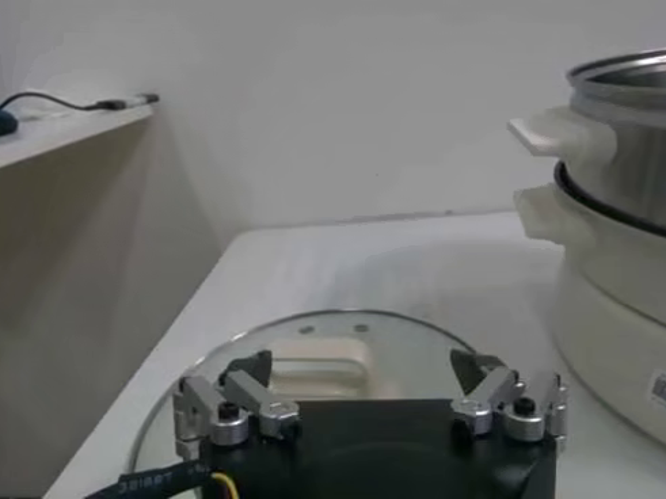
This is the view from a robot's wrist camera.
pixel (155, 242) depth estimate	73.5 cm
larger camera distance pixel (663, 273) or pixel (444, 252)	pixel (444, 252)
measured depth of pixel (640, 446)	28.0 cm
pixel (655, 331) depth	25.5 cm
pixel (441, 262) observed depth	53.6 cm
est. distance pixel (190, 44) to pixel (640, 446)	64.7 cm
